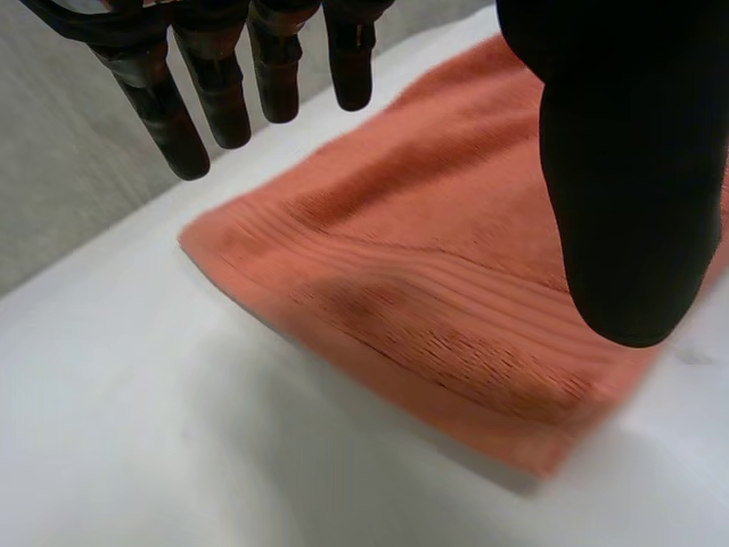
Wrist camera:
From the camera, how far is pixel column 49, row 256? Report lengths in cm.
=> In this image, the depth of pixel column 49, row 256 is roughly 58.6 centimetres.
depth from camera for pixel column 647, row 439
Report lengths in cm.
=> Pixel column 647, row 439 has a depth from the camera of 14.0 centimetres.
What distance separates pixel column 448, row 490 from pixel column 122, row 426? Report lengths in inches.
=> Straight-line distance, pixel column 448, row 490 to pixel column 122, row 426: 6.2 inches.
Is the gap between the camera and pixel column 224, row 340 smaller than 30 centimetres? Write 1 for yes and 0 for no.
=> 1
